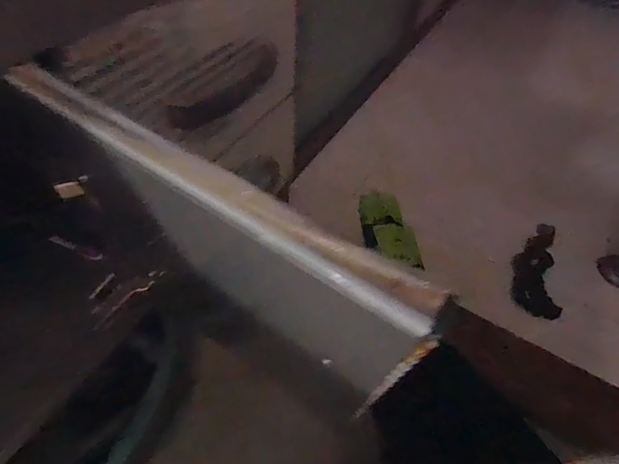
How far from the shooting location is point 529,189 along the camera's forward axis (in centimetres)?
114.5

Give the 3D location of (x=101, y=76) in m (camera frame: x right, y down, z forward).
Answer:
(-0.134, -0.100, 0.224)

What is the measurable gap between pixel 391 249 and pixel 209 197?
0.753 meters

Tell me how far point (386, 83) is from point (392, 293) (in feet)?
3.956

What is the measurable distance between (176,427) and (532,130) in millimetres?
1182

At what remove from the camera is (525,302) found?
2.821ft

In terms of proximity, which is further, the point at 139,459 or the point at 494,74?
the point at 494,74

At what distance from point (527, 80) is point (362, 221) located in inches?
24.32

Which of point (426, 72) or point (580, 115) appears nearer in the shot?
point (580, 115)

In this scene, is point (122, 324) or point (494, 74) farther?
point (494, 74)

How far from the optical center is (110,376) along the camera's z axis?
20.76 inches

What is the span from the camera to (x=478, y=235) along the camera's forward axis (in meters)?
1.078

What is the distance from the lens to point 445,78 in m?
1.142

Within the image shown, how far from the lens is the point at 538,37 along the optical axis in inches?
38.42

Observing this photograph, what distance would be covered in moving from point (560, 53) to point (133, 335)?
1196mm

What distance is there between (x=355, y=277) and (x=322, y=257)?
0.013 m

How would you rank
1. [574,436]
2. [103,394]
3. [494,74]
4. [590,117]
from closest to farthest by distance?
[103,394] → [574,436] → [590,117] → [494,74]

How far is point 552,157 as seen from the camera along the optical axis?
1057 mm

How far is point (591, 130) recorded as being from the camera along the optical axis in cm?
95.7

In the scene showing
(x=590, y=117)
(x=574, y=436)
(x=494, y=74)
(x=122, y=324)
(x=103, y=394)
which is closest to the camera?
(x=103, y=394)

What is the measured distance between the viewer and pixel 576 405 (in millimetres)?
705

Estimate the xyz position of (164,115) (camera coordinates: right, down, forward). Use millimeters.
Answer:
(-110, -89, 267)

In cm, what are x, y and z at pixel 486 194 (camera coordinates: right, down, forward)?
(55.2, -11.6, 111.9)
